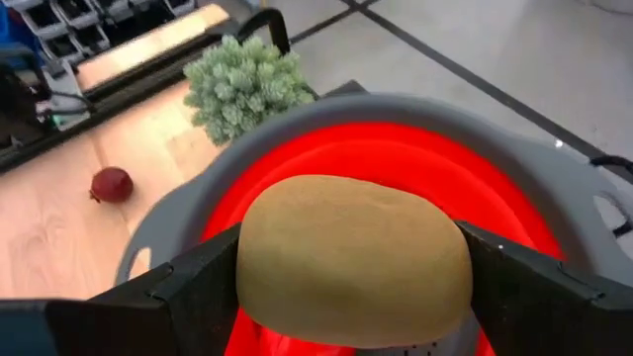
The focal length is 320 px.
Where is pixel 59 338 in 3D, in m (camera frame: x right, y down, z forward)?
(-0.030, 0.019, 0.037)

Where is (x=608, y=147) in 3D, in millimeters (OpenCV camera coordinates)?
(1286, -136, 1380)

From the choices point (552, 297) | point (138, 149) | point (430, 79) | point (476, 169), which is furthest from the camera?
point (430, 79)

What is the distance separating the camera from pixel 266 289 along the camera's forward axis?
82 mm

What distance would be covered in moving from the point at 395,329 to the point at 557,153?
14.3 centimetres

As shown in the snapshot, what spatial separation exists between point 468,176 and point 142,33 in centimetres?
226.7

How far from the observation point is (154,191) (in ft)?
1.445

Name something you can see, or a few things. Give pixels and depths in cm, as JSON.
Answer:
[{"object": "brown oval fruit", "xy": [354, 259], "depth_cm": 8.2}, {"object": "red bowl", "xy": [396, 158], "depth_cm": 20.8}]

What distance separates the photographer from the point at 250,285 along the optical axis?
83 millimetres

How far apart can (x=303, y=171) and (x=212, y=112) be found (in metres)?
0.199

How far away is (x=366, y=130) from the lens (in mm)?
202

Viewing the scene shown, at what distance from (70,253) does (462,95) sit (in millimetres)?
1723

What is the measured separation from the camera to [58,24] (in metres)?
1.710

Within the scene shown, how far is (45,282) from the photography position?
385 mm

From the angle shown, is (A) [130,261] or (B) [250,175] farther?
(B) [250,175]

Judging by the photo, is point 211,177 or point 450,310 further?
point 211,177

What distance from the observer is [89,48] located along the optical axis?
1.839 m

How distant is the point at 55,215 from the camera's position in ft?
1.428
